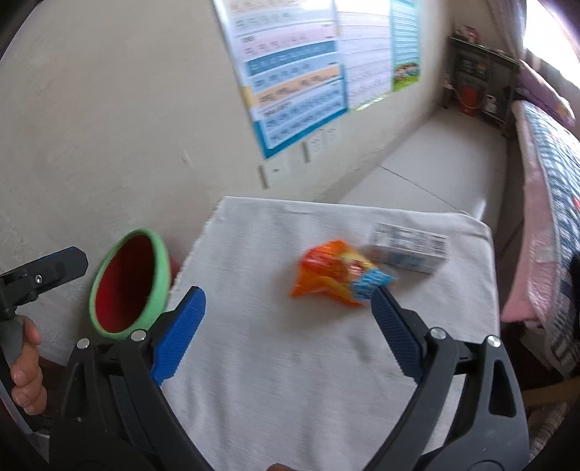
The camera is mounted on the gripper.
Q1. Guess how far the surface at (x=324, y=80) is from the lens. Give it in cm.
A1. About 58.4 centimetres from the camera.

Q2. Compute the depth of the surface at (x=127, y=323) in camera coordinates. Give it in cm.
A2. Maybe 40.1 centimetres.

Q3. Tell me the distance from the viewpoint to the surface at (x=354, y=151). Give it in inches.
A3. I'd say 35.6 inches.

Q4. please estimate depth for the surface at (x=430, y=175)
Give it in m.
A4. Roughly 0.998 metres.

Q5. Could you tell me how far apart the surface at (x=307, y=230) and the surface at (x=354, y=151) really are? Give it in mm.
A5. Straight line: 679 millimetres.

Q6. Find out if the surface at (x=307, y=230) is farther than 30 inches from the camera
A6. no

